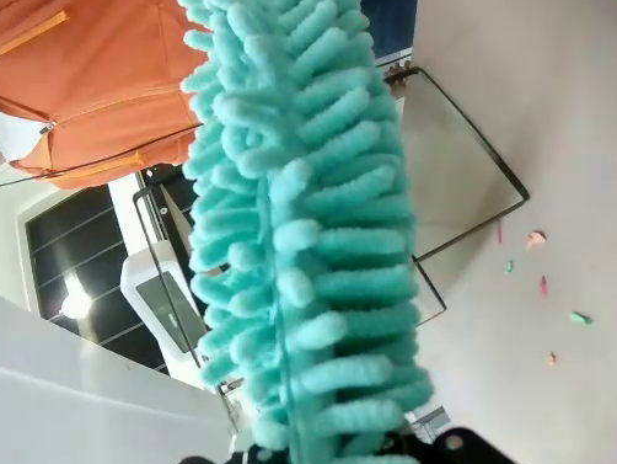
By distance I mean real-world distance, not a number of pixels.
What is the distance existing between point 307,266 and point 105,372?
11.484 ft

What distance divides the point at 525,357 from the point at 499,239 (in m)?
0.188

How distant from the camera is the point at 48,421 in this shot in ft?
6.864

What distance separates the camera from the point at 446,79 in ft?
1.495

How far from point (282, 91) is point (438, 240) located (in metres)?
0.609

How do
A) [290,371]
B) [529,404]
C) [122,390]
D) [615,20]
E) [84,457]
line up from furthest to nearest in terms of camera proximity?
[122,390]
[84,457]
[529,404]
[615,20]
[290,371]

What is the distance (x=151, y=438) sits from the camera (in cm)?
322.3

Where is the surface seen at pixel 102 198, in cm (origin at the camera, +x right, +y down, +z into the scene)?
(-299.9, -51.7, 595.6)

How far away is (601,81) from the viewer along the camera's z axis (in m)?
0.260

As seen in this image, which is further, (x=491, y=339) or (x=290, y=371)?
(x=491, y=339)

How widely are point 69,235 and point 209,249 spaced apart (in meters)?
6.452

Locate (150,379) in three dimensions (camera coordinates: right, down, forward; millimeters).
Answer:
(-1493, 1373, 3808)

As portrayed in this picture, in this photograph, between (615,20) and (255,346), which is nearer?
(255,346)

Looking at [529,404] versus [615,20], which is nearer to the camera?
[615,20]

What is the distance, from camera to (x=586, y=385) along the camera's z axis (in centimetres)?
42.2

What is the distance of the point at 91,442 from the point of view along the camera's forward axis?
7.833ft

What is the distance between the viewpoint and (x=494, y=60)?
366 millimetres

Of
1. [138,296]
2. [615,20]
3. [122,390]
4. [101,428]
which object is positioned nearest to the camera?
[615,20]

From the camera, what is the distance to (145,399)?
11.467 feet

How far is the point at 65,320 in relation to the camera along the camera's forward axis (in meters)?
5.034

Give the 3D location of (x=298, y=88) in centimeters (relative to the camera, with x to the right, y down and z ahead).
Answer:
(-0.3, -4.0, 11.9)

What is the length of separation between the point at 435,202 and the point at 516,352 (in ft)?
0.823

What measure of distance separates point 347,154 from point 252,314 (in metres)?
0.047
